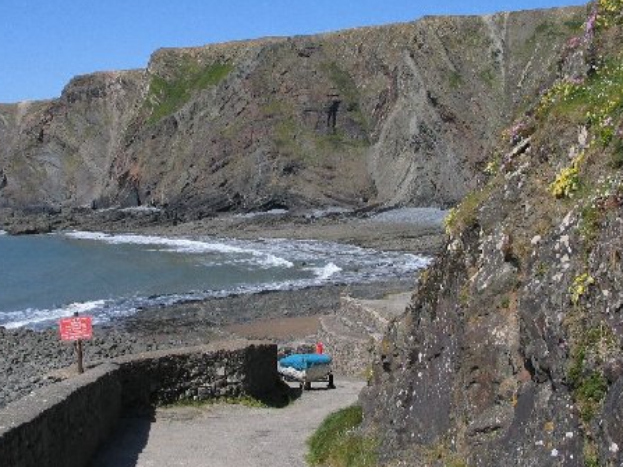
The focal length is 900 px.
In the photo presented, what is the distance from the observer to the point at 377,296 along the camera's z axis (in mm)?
46697

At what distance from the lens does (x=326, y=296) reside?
49293 millimetres

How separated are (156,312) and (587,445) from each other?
40012 millimetres

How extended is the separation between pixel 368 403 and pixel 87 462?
379 centimetres

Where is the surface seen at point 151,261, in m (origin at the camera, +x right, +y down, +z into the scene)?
(-12.42, 2.16, 69.76)

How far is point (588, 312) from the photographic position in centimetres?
734

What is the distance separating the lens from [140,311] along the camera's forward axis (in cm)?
4615

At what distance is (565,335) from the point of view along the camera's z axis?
7.53m

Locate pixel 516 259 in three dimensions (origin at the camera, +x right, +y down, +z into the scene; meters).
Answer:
(2.06, 0.27, 9.16)

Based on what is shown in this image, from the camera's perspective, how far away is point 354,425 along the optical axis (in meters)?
12.9

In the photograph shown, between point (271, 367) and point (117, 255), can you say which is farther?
point (117, 255)

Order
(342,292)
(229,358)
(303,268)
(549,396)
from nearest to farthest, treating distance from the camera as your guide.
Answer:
1. (549,396)
2. (229,358)
3. (342,292)
4. (303,268)

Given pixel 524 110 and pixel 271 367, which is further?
pixel 271 367

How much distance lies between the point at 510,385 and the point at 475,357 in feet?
2.32

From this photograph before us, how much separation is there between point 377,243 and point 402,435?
69.4 metres

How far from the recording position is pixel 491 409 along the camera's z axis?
864cm

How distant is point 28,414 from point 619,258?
5.65 m

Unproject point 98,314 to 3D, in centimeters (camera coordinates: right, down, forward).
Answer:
(-1065, 404, 4492)

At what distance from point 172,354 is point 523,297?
9291mm

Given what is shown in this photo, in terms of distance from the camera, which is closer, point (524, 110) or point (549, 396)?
point (549, 396)

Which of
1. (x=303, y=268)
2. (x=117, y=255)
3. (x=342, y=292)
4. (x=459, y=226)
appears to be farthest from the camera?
(x=117, y=255)

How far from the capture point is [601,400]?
22.6 ft

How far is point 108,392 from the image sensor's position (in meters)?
13.6
